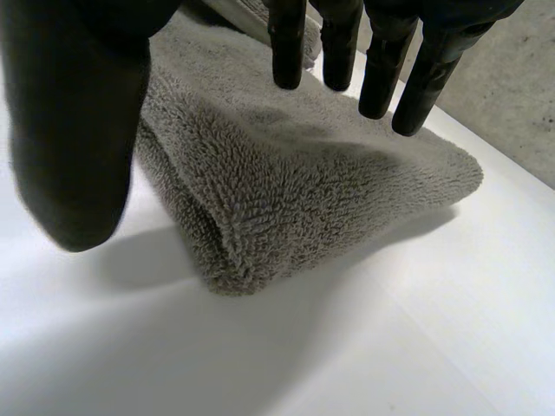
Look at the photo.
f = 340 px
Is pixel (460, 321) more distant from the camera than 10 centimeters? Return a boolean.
True

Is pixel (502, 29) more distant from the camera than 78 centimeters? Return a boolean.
False

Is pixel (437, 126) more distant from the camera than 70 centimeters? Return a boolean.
False

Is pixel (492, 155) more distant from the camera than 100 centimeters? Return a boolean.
False

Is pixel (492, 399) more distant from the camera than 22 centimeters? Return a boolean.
False

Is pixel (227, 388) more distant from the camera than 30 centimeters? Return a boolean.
False

